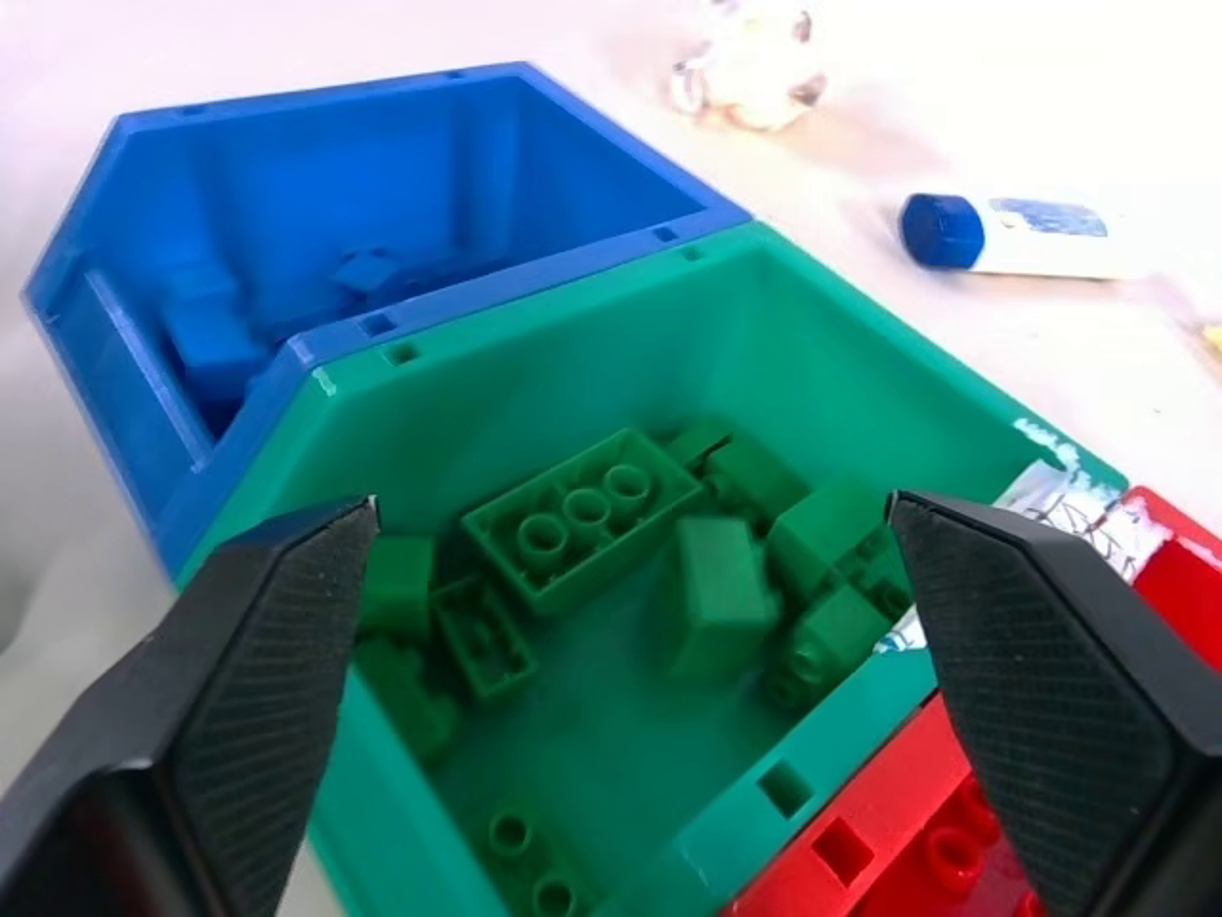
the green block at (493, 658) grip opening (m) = 0.016
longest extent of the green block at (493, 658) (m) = 0.029
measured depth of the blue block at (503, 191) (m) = 0.279
